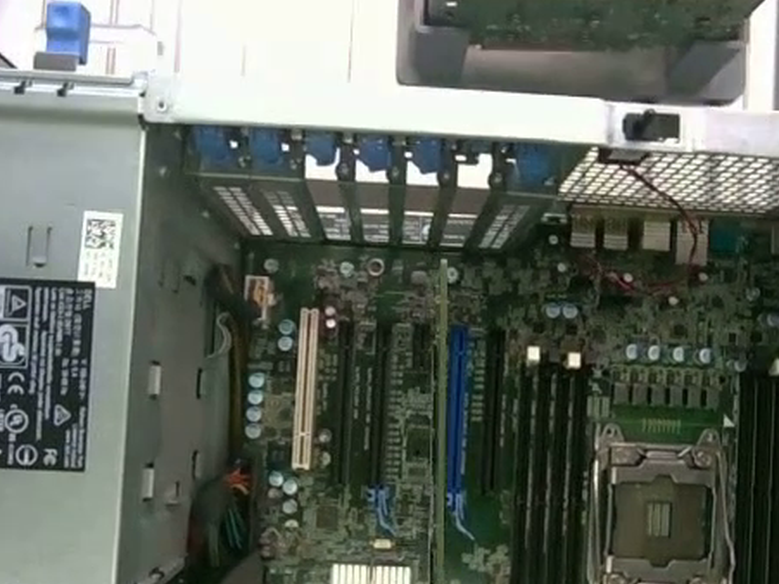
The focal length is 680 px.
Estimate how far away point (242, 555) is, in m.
0.33
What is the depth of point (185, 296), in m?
0.29
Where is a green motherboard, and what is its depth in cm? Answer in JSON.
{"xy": [581, 434], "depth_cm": 37.5}
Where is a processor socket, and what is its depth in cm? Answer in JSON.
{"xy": [657, 495], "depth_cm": 37.5}
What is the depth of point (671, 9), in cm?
33.4
